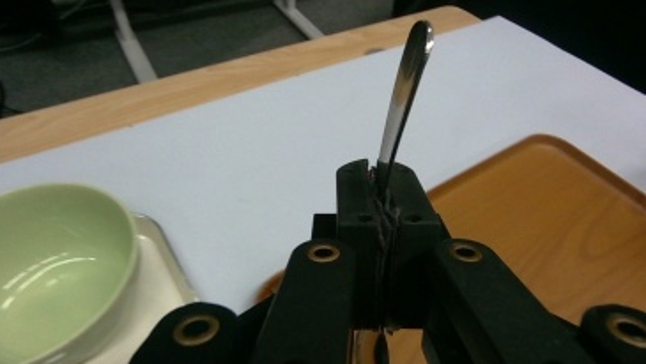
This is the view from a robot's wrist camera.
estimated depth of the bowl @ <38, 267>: 266 mm.
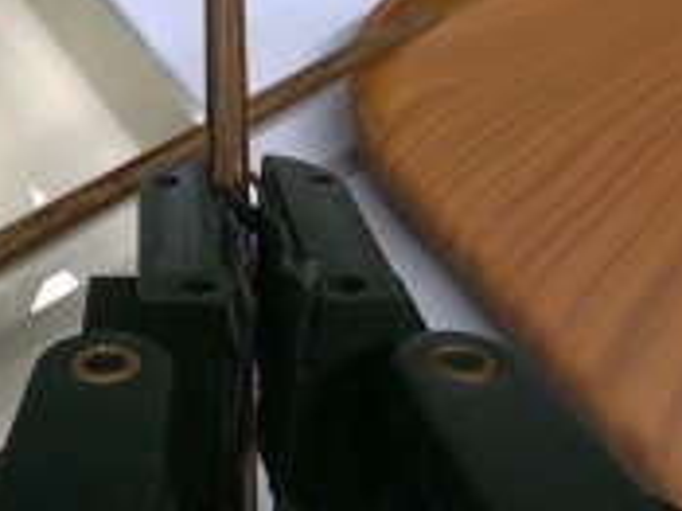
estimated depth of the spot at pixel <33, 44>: 167 mm.
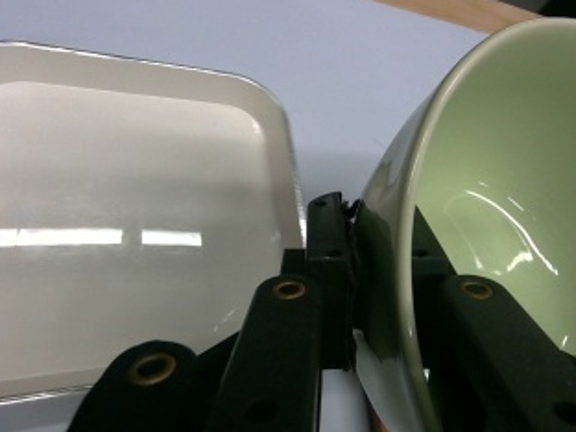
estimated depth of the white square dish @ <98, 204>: 183 mm.
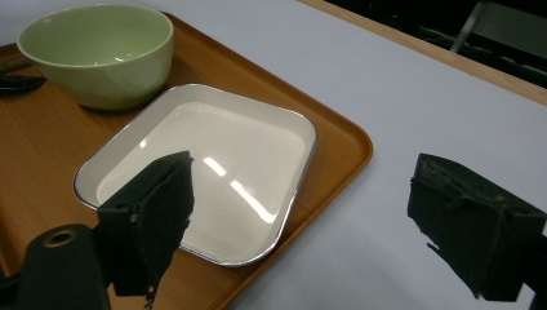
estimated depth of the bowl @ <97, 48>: 300 mm.
